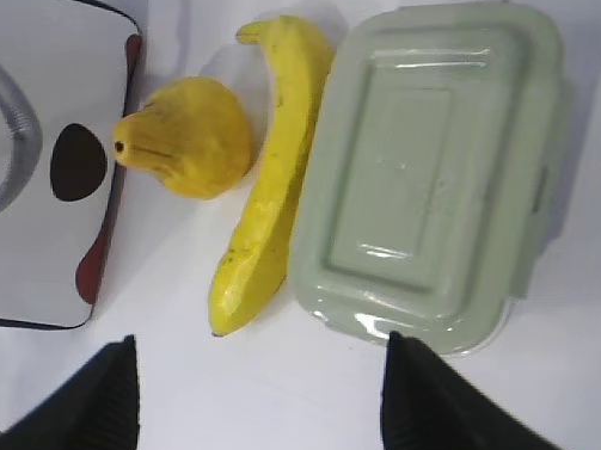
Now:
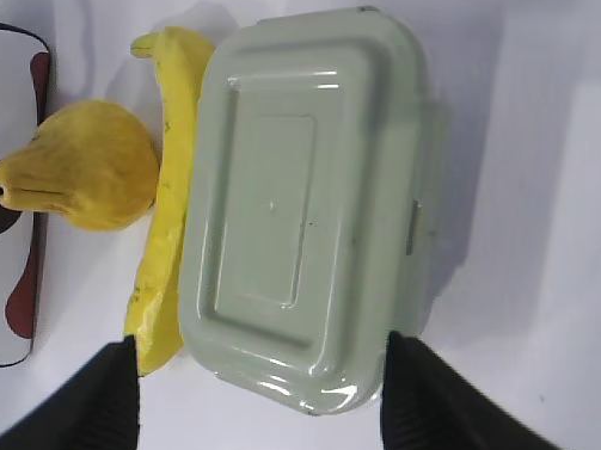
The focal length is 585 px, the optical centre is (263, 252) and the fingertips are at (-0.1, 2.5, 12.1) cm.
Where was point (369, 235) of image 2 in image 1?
[500, 194]
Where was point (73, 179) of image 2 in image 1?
[183, 144]
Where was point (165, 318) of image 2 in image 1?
[257, 278]
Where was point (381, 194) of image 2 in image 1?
[515, 157]
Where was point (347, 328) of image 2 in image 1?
[470, 276]
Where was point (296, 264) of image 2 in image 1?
[423, 219]
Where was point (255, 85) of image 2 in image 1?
[394, 61]
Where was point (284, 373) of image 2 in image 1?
[400, 317]
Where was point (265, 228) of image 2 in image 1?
[392, 187]
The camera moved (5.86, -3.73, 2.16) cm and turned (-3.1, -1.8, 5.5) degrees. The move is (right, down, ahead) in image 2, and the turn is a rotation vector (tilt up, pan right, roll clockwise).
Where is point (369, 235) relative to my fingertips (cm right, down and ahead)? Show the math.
In image 1: (500, 194)
Lens distortion: small
Without the rotation = (500, 194) rotated by (3.1, 1.8, -5.5) degrees = (515, 137)
Parallax in x = 515 − 369 = 146 px
Pixels from centre = 515 − 263 = 252 px
Depth = (focal length × move right − pixels from centre × move ahead) ÷ parallax = (585 × 5.86 − 252 × 2.16) ÷ 146 = (3428.1 − 544.32) ÷ 146 = 2883.78 ÷ 146 = 19.8 cm
Right of the camera = (x − centre x) × depth ÷ focal length = (369 − 263) × 19.8 ÷ 585 = 3.6 cm
Down from the camera = (y − centre y) × depth ÷ focal length = (235 − 252) × 19.8 ÷ 585 = -0.6 cm
From the fingertips = (right, down, depth) − fingertips = (3.6, -0.6, 19.8) − (-0.1, 2.5, 12.1) = (3.7, -3.1, 7.7) cm
Would the fingertips close on that exact spot? no
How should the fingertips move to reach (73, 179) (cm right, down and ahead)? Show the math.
In image 1: (183, 144)
Lens distortion: small
Without the rotation = (183, 144) rotated by (3.1, 1.8, -5.5) degrees = (189, 119)
Parallax in x = 189 − 73 = 116 px
Pixels from centre = 189 − 263 = -74 px
Depth = (focal length × move right − pixels from centre × move ahead) ÷ parallax = (585 × 5.86 − (-74) × 2.16) ÷ 116 = (3428.1 − (-159.84)) ÷ 116 = 3587.94 ÷ 116 = 30.9 cm
Right of the camera = (x − centre x) × depth ÷ focal length = (73 − 263) × 30.9 ÷ 585 = -10.0 cm
Down from the camera = (y − centre y) × depth ÷ focal length = (179 − 252) × 30.9 ÷ 585 = -3.9 cm
From the fingertips = (right, down, depth) − fingertips = (-10.0, -3.9, 30.9) − (-0.1, 2.5, 12.1) = (-9.9, -6.4, 18.8) cm
Would the fingertips close on that exact spot? no
